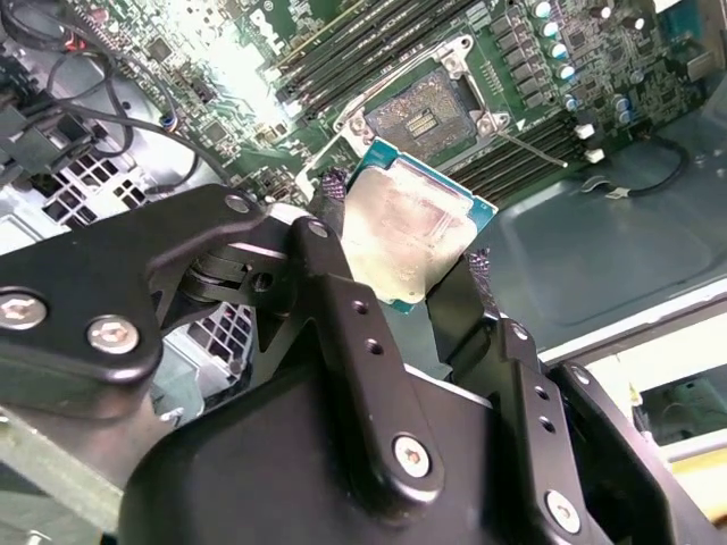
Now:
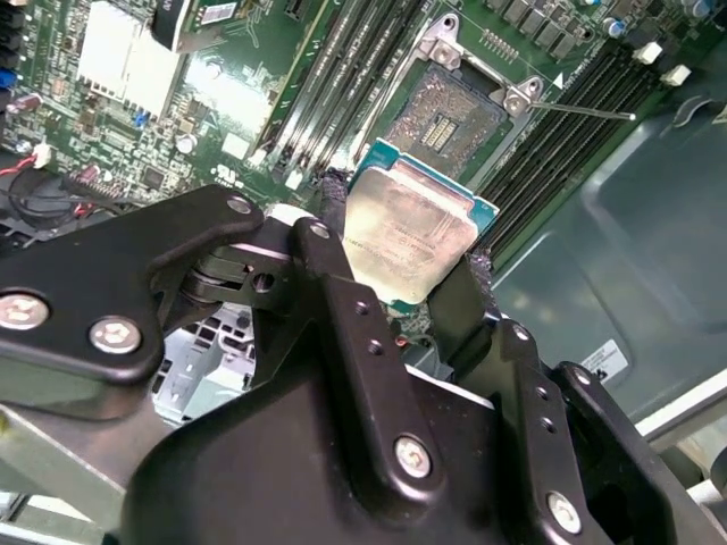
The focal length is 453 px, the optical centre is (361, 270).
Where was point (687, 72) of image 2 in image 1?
[602, 156]
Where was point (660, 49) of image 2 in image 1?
[592, 132]
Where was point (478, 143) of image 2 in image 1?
[446, 145]
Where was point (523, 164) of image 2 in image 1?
[471, 175]
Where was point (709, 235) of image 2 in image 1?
[579, 267]
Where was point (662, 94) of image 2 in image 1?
[580, 166]
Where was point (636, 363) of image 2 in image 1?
hidden
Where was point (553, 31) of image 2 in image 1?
[532, 85]
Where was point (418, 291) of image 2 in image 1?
moved
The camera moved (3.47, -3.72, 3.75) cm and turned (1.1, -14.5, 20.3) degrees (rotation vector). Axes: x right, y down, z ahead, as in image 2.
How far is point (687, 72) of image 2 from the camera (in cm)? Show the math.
Same point in image 1: (602, 156)
Lens distortion: small
With the camera's turn undone = (602, 156) rotated by (-1.1, 14.5, -20.3) degrees = (703, 34)
Parallax in y = 34 - 72 = -38 px
Pixels from centre = 34 - 270 = -236 px
Depth = (focal length × move down - pixels from centre × move ahead) / parallax = (453 × (-3.72) - (-236) × 3.75) / (-38) = (-1685.16 - (-885)) / (-38) = -800.16 / (-38) = 21.1 cm
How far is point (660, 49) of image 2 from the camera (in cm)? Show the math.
Same point in image 1: (592, 132)
Lens distortion: small
With the camera's turn undone = (592, 132) rotated by (-1.1, 14.5, -20.3) degrees = (679, 14)
Parallax in y = 14 - 49 = -35 px
Pixels from centre = 14 - 270 = -256 px
Depth = (focal length × move down - pixels from centre × move ahead) / parallax = (453 × (-3.72) - (-256) × 3.75) / (-35) = (-1685.16 - (-960)) / (-35) = -725.16 / (-35) = 20.7 cm
